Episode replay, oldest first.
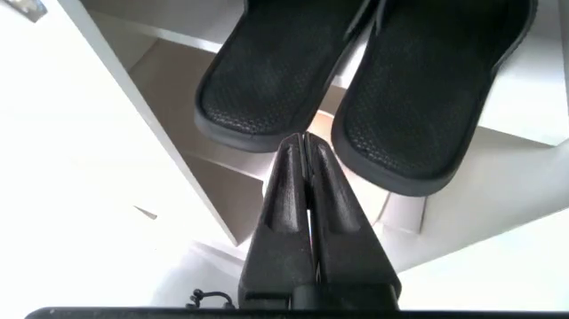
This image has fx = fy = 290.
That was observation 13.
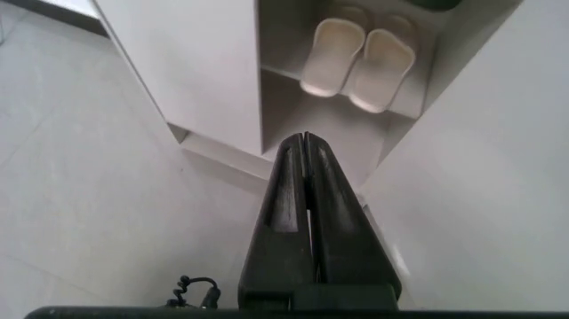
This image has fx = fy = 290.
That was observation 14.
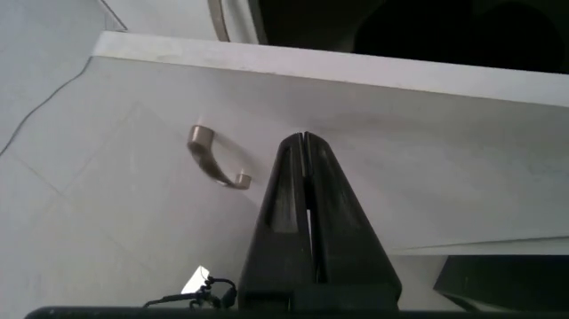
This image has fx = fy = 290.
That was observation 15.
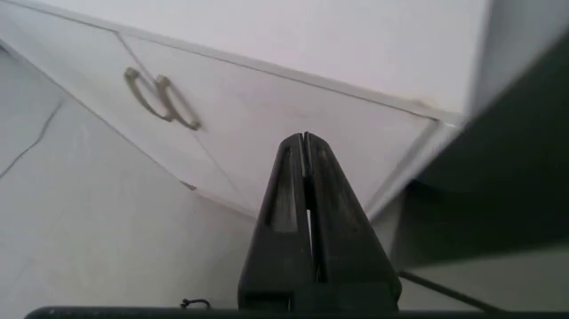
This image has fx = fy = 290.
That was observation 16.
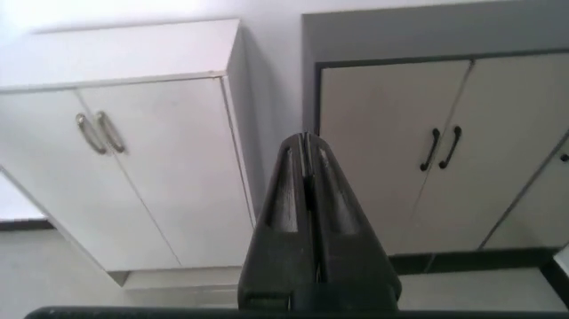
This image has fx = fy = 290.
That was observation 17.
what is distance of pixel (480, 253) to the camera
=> Its depth is about 109.9 centimeters.
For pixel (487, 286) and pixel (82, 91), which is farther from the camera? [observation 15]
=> Pixel (82, 91) is farther.
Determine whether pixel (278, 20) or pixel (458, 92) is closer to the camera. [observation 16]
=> It looks like pixel (458, 92) is nearer.
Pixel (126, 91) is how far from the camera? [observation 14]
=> 86.6 centimeters from the camera.
